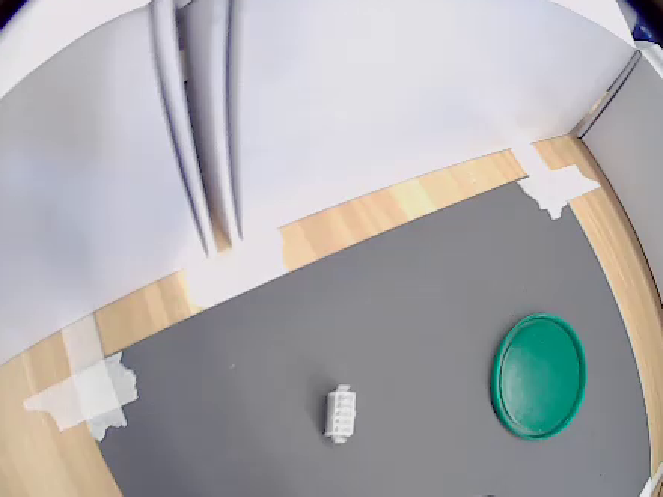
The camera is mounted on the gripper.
how far apart the white terminal located at x=339, y=413 and the green lid located at x=540, y=375
~0.140 metres
how far apart the spot at x=485, y=273 and the spot at x=47, y=127
~0.265 metres
how far apart the spot at x=445, y=205 and the spot at x=568, y=416
~0.177 metres
how far apart the spot at x=219, y=387 and the spot at x=118, y=365
~0.065 metres
Say which is nearer to the lens: the green lid located at x=540, y=375 or the white terminal located at x=339, y=413.
the white terminal
Please compare the spot at x=485, y=273 and the spot at x=118, y=365 and say which is nearer to the camera.
the spot at x=118, y=365
Need depth of the spot at x=568, y=416 from the camera.
~0.226 metres
Which one is farther, camera-wise: the spot at x=187, y=155 or the spot at x=47, y=127?
the spot at x=187, y=155
